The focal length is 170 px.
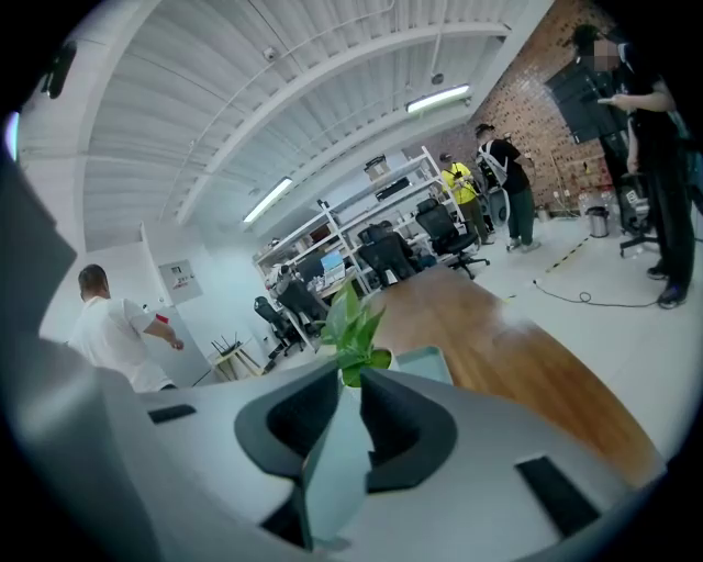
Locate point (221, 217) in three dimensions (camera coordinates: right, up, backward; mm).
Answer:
(-2672, 1268, -2776)

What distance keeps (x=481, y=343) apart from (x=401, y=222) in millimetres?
2684

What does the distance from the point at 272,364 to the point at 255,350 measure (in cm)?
39.3

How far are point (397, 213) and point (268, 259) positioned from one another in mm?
3294

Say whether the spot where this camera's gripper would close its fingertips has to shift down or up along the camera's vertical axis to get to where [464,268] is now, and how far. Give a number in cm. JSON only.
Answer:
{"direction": "up", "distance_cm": 20.7}

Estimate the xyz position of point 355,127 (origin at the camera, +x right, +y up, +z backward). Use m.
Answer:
(0.062, 2.762, -2.398)

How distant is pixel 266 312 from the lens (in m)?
2.464

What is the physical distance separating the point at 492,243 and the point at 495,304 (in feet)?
10.269

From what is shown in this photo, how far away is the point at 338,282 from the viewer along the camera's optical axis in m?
2.099

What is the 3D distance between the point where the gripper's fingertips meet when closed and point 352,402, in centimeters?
28.5

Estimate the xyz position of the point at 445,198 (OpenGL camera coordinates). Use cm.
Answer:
(164.9, 144.2, -253.8)

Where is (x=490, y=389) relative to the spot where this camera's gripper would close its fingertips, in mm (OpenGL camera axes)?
(215, -112, -73)

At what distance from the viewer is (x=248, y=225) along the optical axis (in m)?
3.542

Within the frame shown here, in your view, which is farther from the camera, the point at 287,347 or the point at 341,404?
the point at 287,347

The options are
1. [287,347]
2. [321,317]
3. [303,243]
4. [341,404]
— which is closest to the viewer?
[341,404]

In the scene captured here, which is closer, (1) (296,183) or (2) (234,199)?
(2) (234,199)

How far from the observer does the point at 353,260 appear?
289.9 cm

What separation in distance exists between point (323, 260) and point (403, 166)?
210.0 centimetres

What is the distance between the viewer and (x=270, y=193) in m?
2.363

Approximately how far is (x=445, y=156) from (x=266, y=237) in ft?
14.812

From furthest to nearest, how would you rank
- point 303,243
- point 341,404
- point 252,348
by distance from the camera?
point 303,243 > point 252,348 > point 341,404

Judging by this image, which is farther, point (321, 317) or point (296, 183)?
point (296, 183)

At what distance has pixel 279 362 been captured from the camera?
2.548 metres

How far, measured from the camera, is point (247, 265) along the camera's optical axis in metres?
3.247

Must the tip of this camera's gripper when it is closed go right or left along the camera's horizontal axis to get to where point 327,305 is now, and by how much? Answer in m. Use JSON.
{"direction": "left", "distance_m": 0.293}

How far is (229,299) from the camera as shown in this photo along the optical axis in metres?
2.503

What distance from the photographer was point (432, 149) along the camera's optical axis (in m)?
4.067
